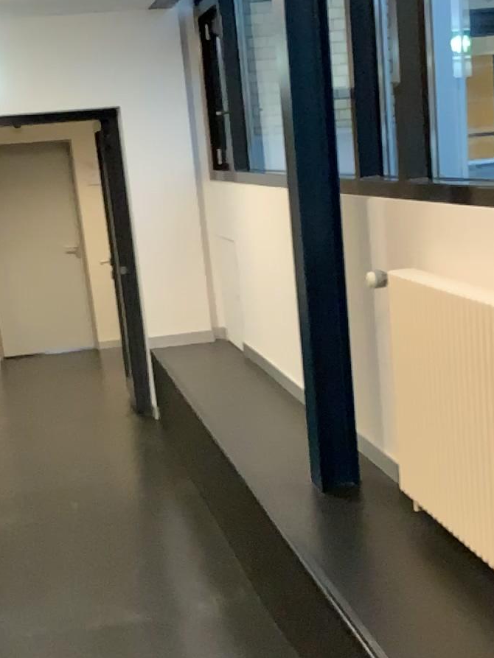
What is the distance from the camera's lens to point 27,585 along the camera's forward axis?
494cm

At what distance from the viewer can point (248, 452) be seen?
482cm

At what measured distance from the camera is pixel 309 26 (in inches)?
166

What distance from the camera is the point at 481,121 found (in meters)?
4.32

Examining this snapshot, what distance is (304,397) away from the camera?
4443 mm

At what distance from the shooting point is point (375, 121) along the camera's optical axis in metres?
4.06

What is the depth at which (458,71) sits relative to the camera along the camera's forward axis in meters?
4.05

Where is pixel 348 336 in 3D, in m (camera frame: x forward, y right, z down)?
(4.36, 0.37, 0.03)

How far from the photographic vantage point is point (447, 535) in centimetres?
358

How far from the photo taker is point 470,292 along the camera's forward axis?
3154 millimetres
